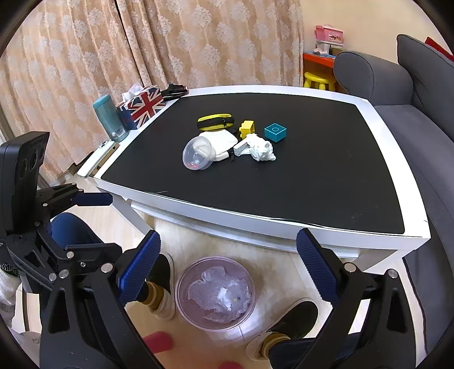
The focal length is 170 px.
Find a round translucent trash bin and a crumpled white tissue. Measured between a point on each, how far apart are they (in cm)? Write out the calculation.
Round translucent trash bin: pixel (177, 292), depth ≈ 38.6 cm
Crumpled white tissue: pixel (262, 149), depth ≈ 27.0 cm
Offset across the image ≈ 39.3 cm
Depth offset = 38.6 - 27.0 = 11.6 cm
Distance = √(offset across the image² + depth offset²) = √(39.3² + 11.6²) = 41.0 cm
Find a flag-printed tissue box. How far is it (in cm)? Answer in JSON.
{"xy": [143, 106], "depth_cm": 49.8}
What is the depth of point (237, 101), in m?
0.495
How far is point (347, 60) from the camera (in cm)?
43.3
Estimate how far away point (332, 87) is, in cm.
114.4
